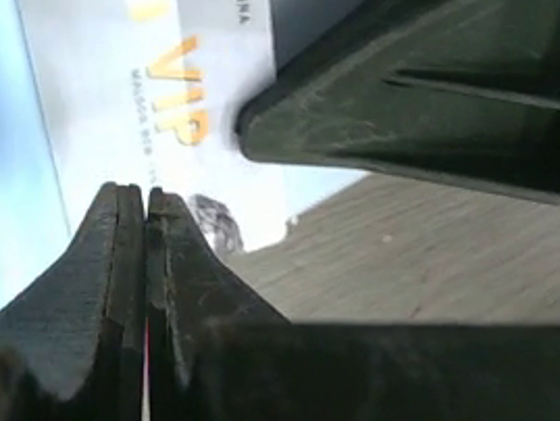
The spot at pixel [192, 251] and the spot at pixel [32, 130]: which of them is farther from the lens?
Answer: The spot at pixel [32, 130].
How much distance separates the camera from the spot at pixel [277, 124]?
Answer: About 7.4 inches.
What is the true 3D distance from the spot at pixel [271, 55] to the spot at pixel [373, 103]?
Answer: About 1.1 inches.
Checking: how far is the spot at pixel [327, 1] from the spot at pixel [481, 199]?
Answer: About 5.4 inches.
